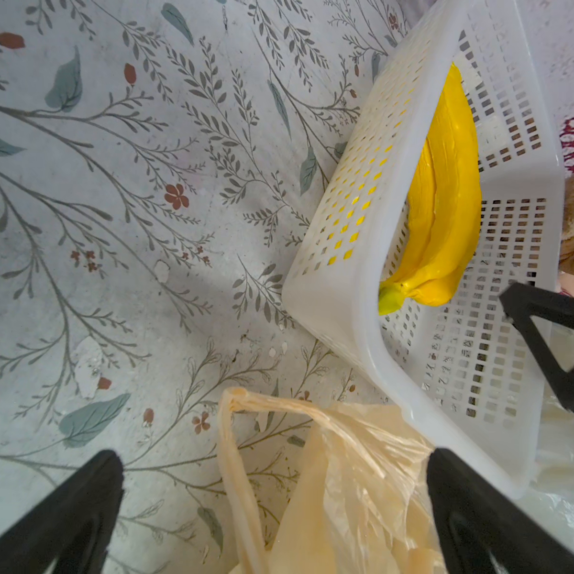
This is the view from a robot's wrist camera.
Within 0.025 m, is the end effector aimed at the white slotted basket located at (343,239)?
No.

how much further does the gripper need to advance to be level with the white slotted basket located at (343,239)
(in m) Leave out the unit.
0.100

